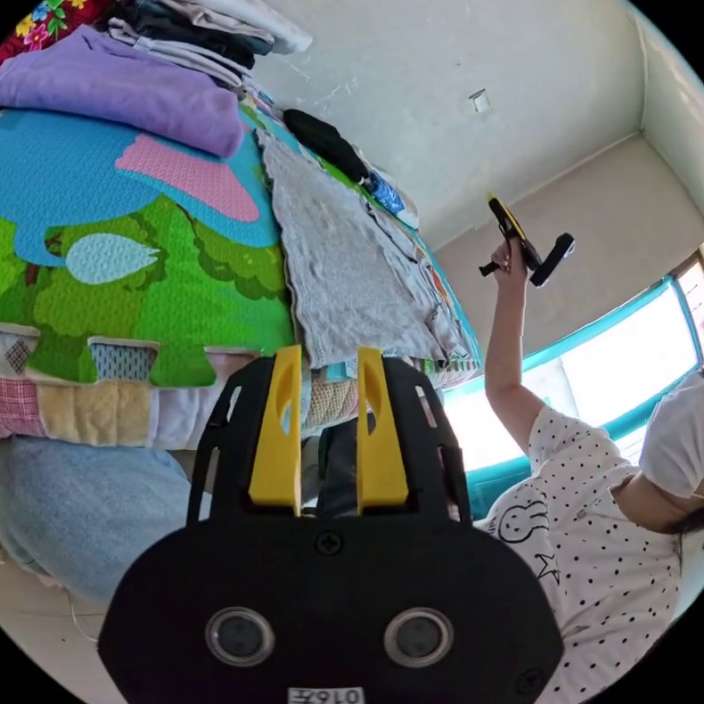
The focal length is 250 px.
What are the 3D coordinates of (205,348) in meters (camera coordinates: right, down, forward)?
(-0.103, -0.002, 0.158)

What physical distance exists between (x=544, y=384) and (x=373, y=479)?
2.327 m

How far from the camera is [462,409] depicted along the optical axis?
213.0 cm

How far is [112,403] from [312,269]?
248 millimetres

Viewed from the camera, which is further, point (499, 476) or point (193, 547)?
point (499, 476)

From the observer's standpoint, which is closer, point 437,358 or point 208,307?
point 208,307

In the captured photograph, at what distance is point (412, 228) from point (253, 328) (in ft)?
3.872

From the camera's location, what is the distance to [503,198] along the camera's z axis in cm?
152.1

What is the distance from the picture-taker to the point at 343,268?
357 millimetres

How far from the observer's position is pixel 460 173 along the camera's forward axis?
4.012 ft

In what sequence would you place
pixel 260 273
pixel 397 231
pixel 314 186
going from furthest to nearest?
pixel 397 231
pixel 314 186
pixel 260 273

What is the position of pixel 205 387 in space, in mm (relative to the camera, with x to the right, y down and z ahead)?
(-100, 25, 153)

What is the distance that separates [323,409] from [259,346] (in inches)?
3.76

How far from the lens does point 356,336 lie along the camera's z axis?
0.996ft

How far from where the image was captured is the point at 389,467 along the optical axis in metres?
0.070

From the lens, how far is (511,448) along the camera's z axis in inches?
73.24

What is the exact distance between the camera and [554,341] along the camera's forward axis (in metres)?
1.506

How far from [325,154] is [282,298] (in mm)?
651

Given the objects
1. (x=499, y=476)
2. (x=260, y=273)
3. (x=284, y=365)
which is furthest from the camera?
(x=499, y=476)

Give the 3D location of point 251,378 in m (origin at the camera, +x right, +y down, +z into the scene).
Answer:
(-0.040, 0.011, 0.094)

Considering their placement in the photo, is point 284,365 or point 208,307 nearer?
point 284,365

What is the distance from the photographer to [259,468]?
66 millimetres

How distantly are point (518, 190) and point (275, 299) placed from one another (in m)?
2.157
